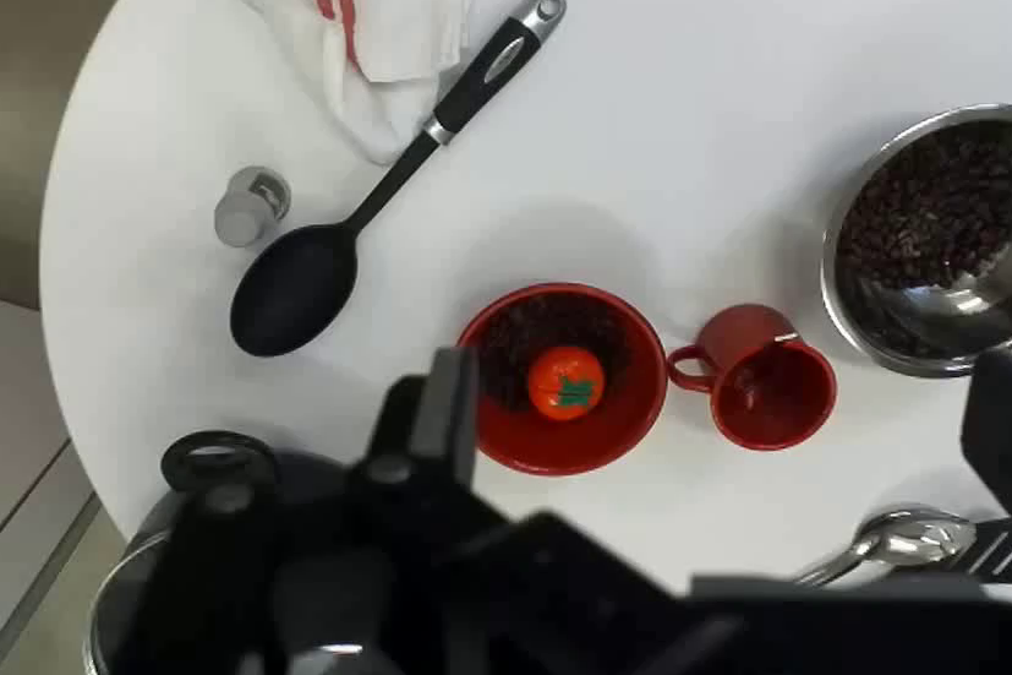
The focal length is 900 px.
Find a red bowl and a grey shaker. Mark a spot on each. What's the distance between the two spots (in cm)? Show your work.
Red bowl: pixel (611, 437), depth ≈ 70.2 cm
Grey shaker: pixel (250, 207), depth ≈ 61.1 cm
Gap across the image ≈ 30.5 cm
Depth gap = 70.2 - 61.1 = 9.1 cm
Straight-line distance = √(gap across the image² + depth gap²) = √(30.5² + 9.1²) = 31.8 cm
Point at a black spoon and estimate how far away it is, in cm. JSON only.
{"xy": [297, 292], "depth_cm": 65.9}
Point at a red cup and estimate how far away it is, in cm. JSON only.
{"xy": [745, 328], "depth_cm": 68.9}
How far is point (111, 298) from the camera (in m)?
0.693
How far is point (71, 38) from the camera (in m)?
1.347
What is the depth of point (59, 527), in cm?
114.1
